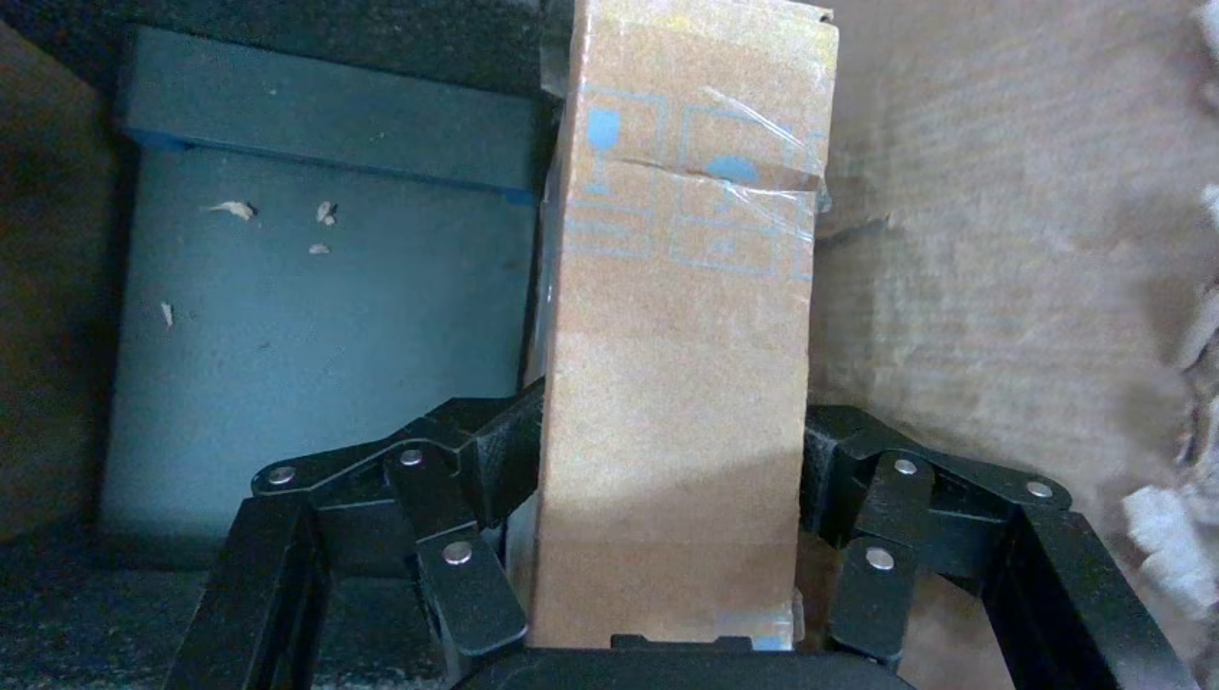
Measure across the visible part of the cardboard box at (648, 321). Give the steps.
Actual size ≈ 5.0 cm
Endpoints: (554, 314), (806, 334)
Size in the image = √((806 − 554)² + (334 − 314)²) = 253 px
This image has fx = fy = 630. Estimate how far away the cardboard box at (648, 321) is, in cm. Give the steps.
Depth = focal length × actual size ÷ size in the image = 630 × 5.0 ÷ 253 = 12.5 cm
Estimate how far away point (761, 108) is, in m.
0.123
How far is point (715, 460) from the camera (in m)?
0.119
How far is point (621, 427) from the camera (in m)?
0.116
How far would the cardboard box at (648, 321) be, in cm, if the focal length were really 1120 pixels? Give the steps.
Depth = focal length × actual size ÷ size in the image = 1120 × 5.0 ÷ 253 = 22.1 cm
